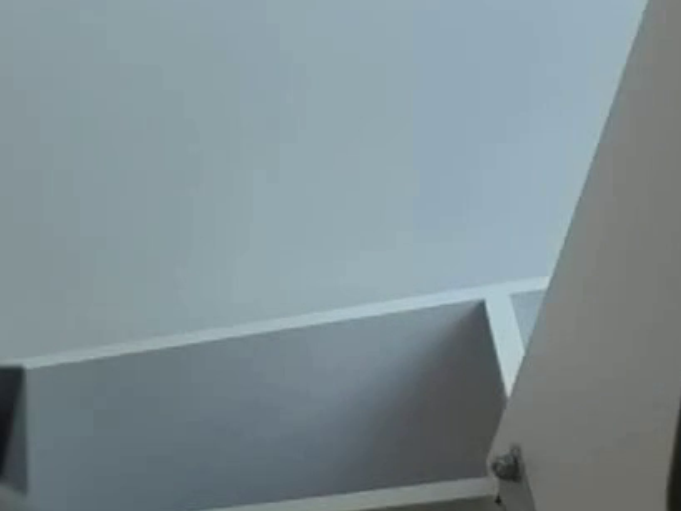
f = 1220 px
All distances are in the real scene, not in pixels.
how far between the spot at (317, 443) and the spot at (105, 403) Answer: Approximately 88 mm
distance from camera to the spot at (405, 65)? Answer: Approximately 504 mm
Where along the depth axis is the spot at (192, 9), counting from the camera? Answer: Approximately 492 mm
depth from camera for the spot at (478, 130) Answer: Approximately 517 mm
the depth at the spot at (105, 403)? Answer: Approximately 499 mm
In this picture, how far from the camera is the spot at (94, 373)? Answer: Approximately 492 mm
